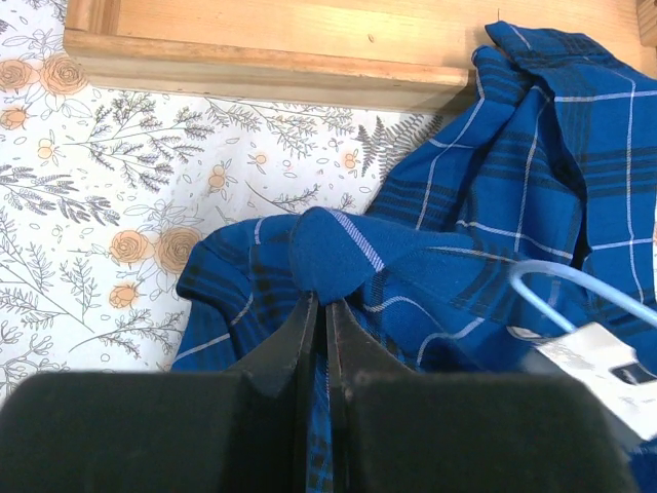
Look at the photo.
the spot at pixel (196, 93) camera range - 34.4 cm
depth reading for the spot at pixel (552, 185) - 30.6 cm
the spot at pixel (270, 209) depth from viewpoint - 33.9 cm
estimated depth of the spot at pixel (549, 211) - 30.6 cm
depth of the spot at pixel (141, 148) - 33.2 cm
